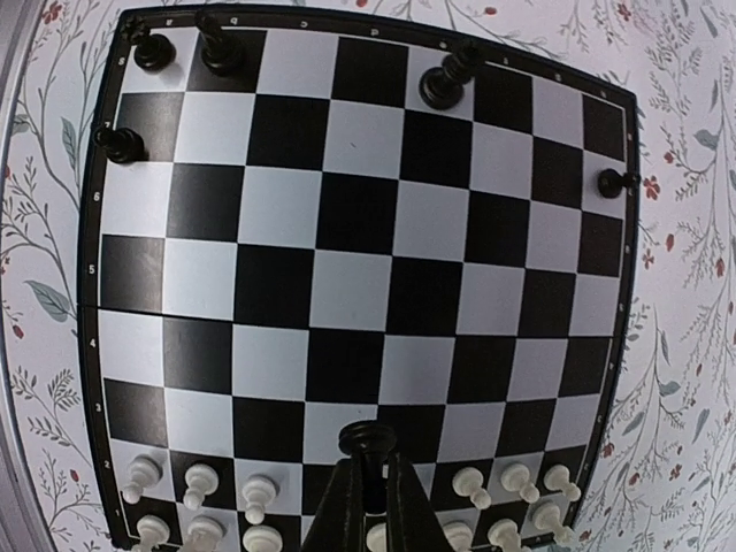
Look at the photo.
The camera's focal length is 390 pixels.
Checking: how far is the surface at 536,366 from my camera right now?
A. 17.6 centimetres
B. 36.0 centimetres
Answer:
A.
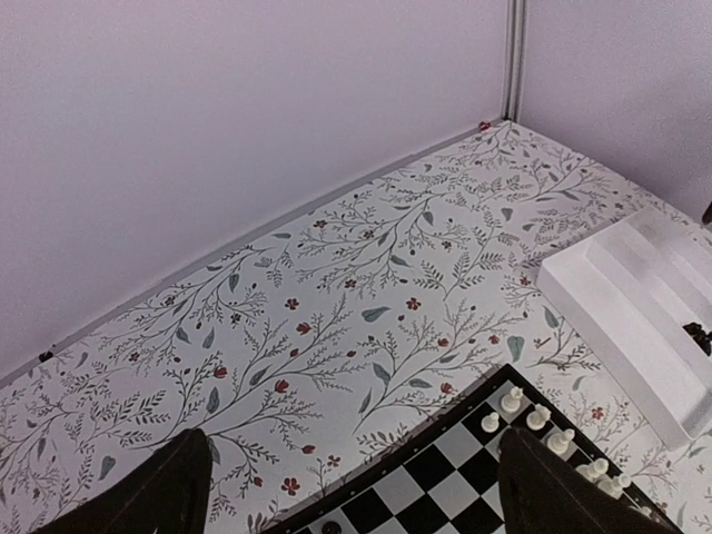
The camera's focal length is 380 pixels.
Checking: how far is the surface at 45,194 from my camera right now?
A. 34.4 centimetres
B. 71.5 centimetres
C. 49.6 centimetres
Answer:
A.
